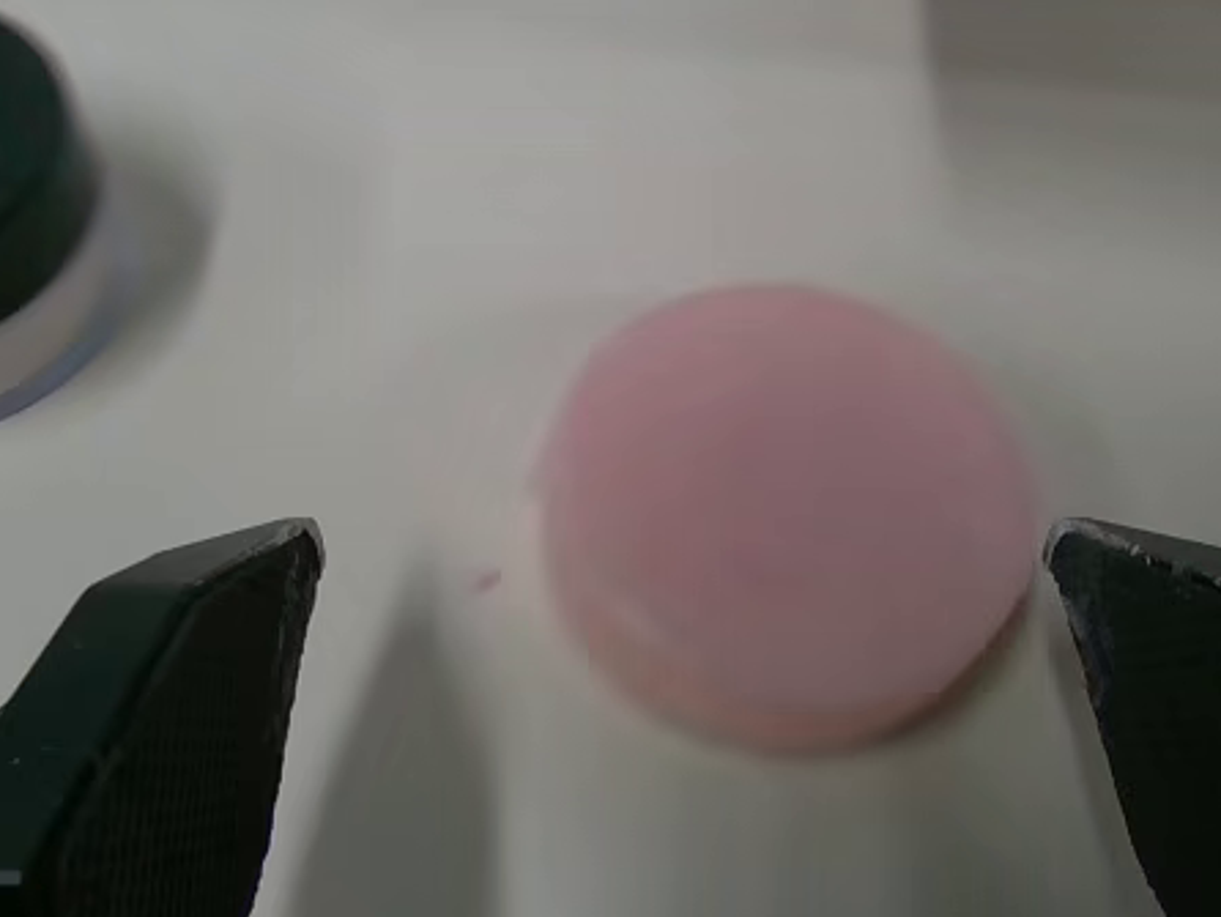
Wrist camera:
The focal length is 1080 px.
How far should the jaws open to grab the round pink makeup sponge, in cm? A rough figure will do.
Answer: 5 centimetres
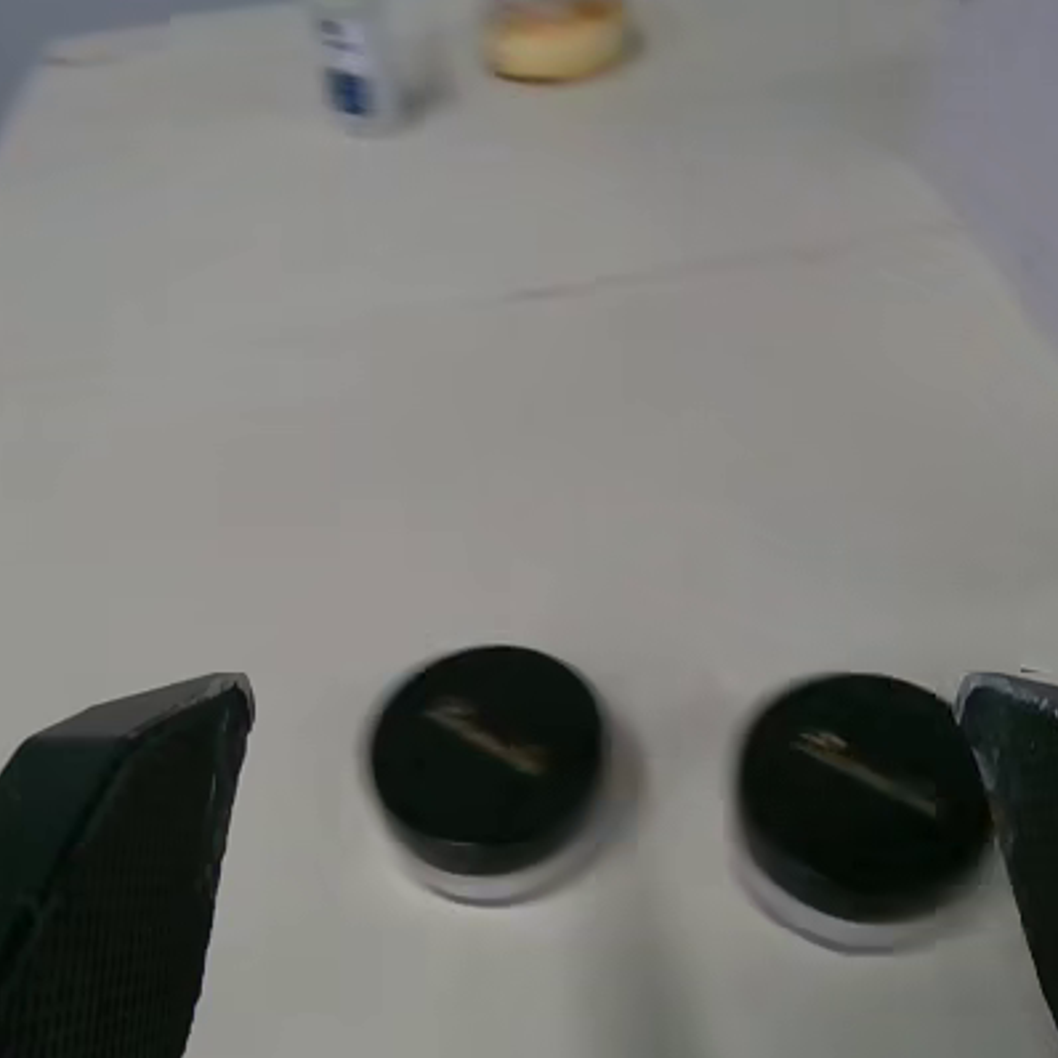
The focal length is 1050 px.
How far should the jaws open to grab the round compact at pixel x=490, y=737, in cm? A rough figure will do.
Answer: 5 centimetres
